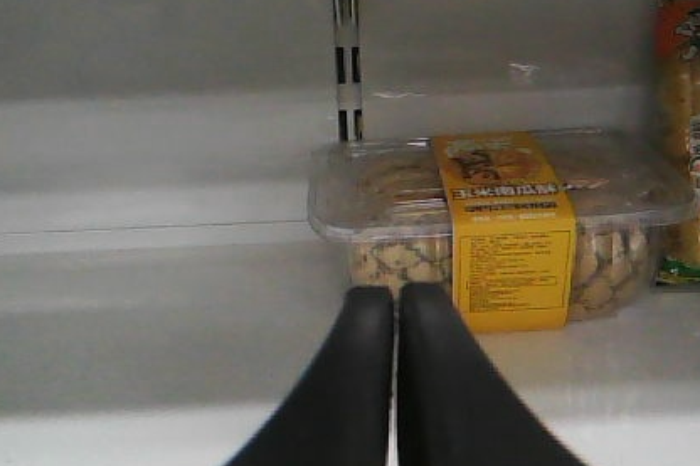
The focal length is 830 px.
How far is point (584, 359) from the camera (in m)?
0.508
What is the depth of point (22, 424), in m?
0.472
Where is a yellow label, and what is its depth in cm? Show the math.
Position in the image: (512, 211)
Edge pixels: (453, 237), (573, 221)
Size in pixels = sqrt((573 - 453)^2 + (237 - 221)^2) = 121 px
Real size: about 7.1 cm
Distance from the camera = focal length * real size / size in pixels = 830 * 7.1 / 121 = 48.7 cm
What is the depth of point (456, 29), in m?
0.613
